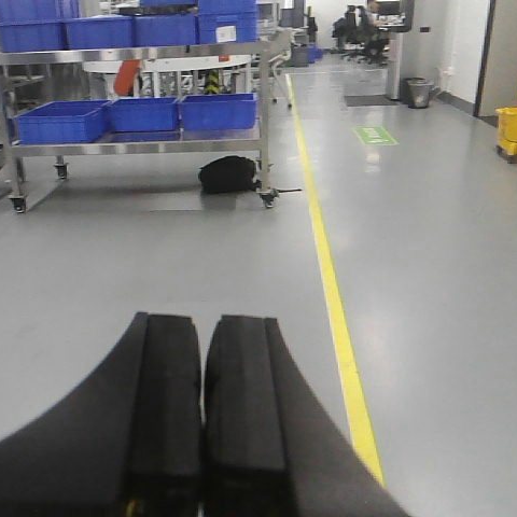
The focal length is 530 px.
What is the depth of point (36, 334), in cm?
183.3
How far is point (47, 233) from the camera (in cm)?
271.2
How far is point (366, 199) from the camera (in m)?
2.943
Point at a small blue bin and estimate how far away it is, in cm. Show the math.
Location: (56, 123)
Opposite edges: (17, 124), (106, 121)
Size in pixels = √((106 − 17)² + (124 − 121)²) = 89 px
Physical size ≈ 49.9 cm
Distance from the camera = focal length × physical size / size in pixels = 530 × 49.9 / 89 = 297.2 cm
